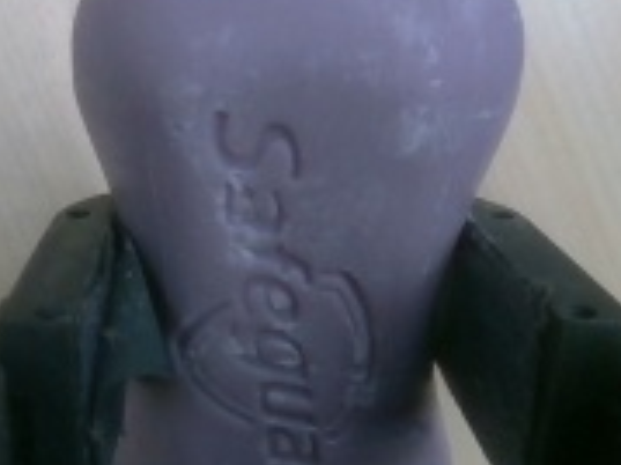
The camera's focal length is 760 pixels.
Range to the purple soap bar near 296,251? 7.8cm.
How far is the purple soap bar near 296,251 from the surface at 5,234? 9.7cm.
In this picture, how far from the camera is the surface at 348,279? 8.0cm.
Please tell me the depth of the surface at 43,456 as seen from the camera. 6.8cm.
Which of the surface at 81,130 and the surface at 150,50 is at the front, depth-wise? The surface at 150,50.
Can you estimate how far the surface at 43,456 is from the surface at 348,279? 3.5cm.
